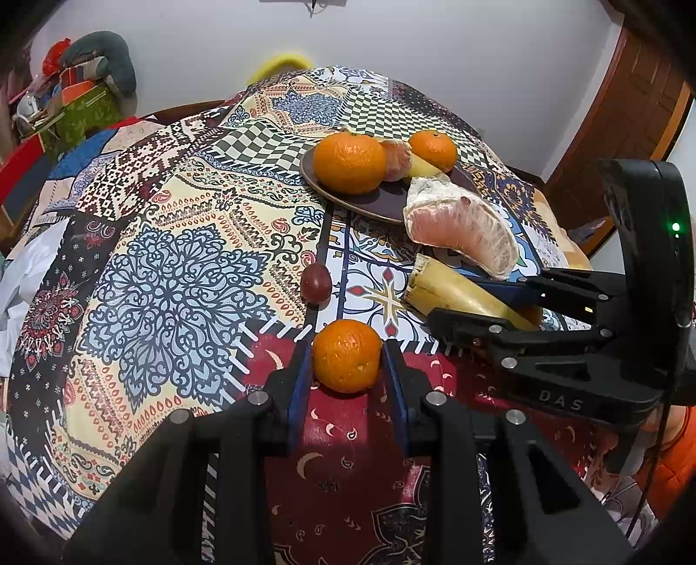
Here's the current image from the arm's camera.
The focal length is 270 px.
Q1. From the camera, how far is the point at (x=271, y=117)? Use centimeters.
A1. 30.5 cm

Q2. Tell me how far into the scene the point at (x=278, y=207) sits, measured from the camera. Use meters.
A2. 0.210 m

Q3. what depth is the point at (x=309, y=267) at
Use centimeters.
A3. 16.1 cm

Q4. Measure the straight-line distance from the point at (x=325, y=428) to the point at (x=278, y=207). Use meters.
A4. 0.170 m

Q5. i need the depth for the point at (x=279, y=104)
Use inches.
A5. 14.4 in

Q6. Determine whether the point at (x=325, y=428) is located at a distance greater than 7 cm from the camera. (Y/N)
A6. Y

